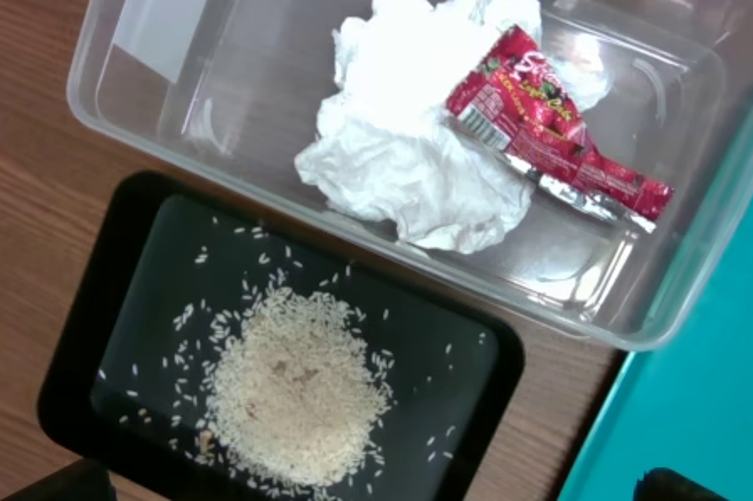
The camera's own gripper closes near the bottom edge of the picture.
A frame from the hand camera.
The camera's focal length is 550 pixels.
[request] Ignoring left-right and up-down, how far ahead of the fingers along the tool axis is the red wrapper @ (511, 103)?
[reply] 26.0 cm.
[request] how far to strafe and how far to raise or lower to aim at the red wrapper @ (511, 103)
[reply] 7.7 cm to the right, 3.5 cm up.
